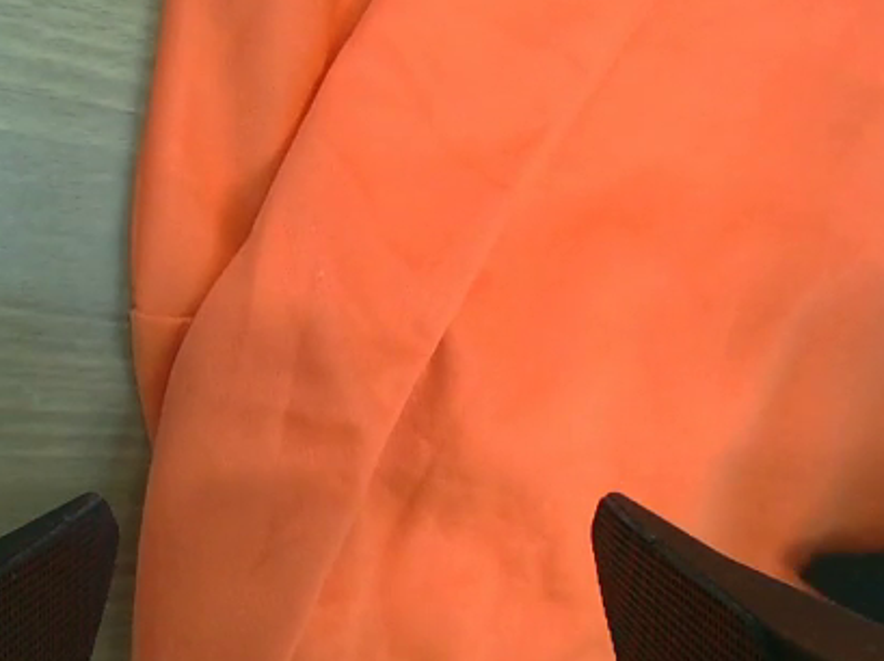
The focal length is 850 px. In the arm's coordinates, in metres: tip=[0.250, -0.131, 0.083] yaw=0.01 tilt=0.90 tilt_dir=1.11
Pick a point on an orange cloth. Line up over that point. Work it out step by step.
Orange cloth: pixel (539, 204)
Where the gripper would land: (257, 475)
Error right in the image ≈ 0.091 m
Error up in the image ≈ 0.066 m
Image right, in the arm's axes = (cos(yaw), sin(yaw)) = (cos(0.01), sin(0.01)) = (1.000, 0.010)
Image up, in the arm's axes = (-sin(yaw), cos(yaw)) = (-0.010, 1.000)
Move = error right * image right + error up * image up = 0.091 * (1.000, 0.010) + 0.066 * (-0.010, 1.000) = (0.090, 0.067) m
Goal = tip + move = (0.250, -0.131) + (0.090, 0.067) = (0.340, -0.064) m
Distance to move = sqrt(0.090^2 + 0.067^2) = 0.112 m
Lined up to begin with (within 0.02 m)? 0.112 >= 0.02, so no
